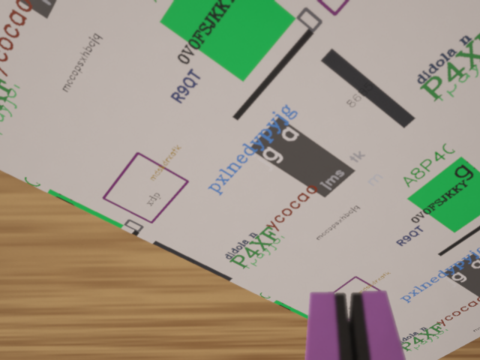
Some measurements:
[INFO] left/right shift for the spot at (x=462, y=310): right: 0.070 m
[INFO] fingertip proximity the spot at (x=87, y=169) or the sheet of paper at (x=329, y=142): the sheet of paper
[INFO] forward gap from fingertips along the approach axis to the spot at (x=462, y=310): 0.074 m
